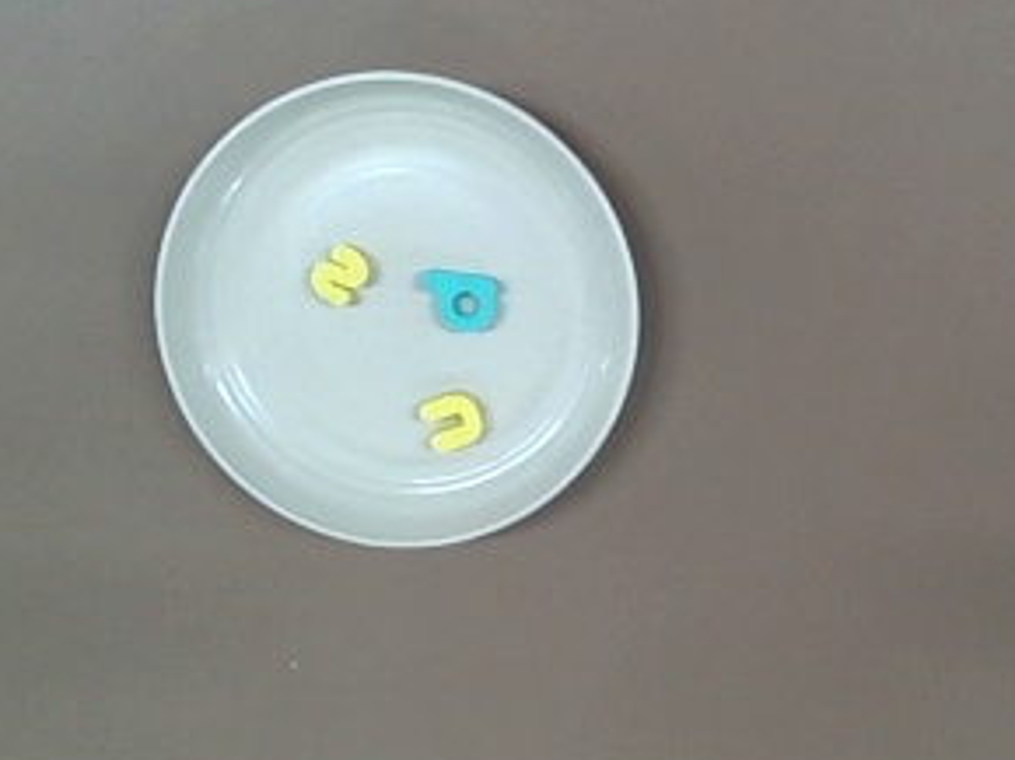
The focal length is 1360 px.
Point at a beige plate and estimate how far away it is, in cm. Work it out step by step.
Pixel: (260, 404)
Edge pixels: (155, 309), (642, 309)
Apparent size = 642 - 155 = 487 px
True size ~ 20.0 cm
Distance = focal length * true size / apparent size = 1360 * 20.0 / 487 = 55.9 cm
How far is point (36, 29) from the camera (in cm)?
56.0
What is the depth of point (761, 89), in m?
0.560
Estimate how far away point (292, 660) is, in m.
0.613
